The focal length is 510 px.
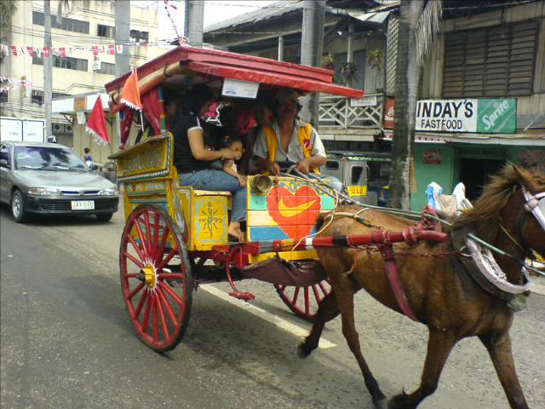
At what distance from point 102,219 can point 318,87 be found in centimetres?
831

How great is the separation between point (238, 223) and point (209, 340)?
45.2 inches

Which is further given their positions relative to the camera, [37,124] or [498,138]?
[37,124]

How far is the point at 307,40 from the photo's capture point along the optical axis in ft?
35.9

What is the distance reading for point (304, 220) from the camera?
4148 millimetres

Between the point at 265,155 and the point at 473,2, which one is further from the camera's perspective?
the point at 473,2

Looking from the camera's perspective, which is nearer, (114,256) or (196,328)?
(196,328)

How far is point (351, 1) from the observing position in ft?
47.5

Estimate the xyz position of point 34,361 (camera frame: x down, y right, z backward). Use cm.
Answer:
(125, -189, -407)

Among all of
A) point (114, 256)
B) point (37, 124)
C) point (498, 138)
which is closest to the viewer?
point (114, 256)

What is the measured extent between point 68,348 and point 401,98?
738cm

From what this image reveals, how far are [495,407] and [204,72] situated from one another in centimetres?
306

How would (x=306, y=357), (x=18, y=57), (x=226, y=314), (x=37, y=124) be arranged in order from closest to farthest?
(x=306, y=357)
(x=226, y=314)
(x=37, y=124)
(x=18, y=57)

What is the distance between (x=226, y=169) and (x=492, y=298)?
7.78 feet

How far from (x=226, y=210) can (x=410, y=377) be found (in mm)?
1913

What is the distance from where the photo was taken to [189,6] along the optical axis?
1243 cm

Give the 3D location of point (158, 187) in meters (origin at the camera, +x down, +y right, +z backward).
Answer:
(-0.15, -1.02, -4.58)

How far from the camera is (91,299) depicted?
5.69 m

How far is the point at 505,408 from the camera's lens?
11.2 ft

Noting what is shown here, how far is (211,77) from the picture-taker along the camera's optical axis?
4.19 metres

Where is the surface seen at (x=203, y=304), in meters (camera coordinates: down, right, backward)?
(1.08, -0.74, -5.54)

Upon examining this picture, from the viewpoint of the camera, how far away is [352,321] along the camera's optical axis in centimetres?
356

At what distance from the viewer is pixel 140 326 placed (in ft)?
15.1
